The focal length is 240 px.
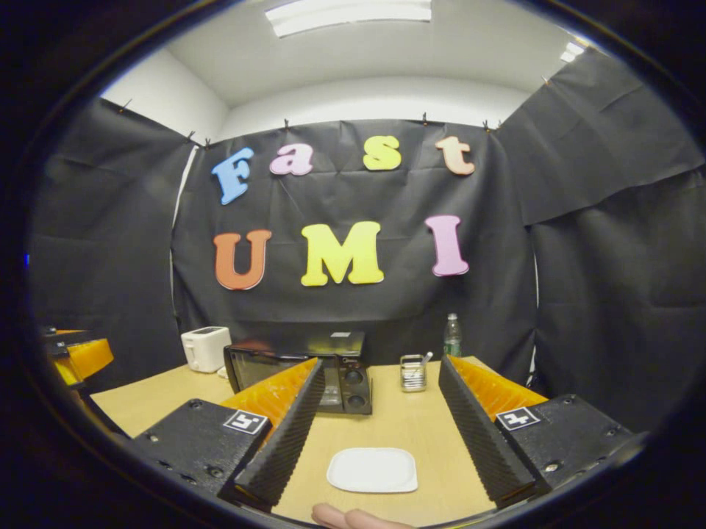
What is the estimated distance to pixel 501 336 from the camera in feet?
2.835

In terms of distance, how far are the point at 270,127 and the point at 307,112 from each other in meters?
0.268

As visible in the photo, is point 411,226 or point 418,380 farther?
point 411,226

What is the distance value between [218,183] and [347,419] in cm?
136.2

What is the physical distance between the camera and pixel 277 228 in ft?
3.480

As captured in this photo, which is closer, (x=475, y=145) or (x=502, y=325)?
(x=502, y=325)

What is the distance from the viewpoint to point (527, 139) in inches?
32.67

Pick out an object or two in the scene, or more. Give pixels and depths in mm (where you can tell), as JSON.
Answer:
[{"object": "bottle", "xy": [451, 336], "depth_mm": 697}, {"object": "bare white plate", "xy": [371, 470]}, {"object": "oven", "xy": [258, 364], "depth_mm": 481}, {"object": "utensil", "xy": [409, 371], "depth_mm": 603}]

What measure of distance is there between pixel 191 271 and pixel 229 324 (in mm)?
372

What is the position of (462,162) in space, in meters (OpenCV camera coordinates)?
(0.575, -0.632, 1.065)

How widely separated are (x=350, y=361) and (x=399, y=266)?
2.063 ft

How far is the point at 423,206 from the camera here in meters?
1.043

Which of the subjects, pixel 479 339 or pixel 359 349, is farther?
pixel 479 339

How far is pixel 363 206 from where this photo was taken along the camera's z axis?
1.076m

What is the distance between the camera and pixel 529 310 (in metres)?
0.860

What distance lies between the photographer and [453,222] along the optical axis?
1.003 metres

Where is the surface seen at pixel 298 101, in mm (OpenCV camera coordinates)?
(-449, -1357, 1310)

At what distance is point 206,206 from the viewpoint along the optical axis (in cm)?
108.0
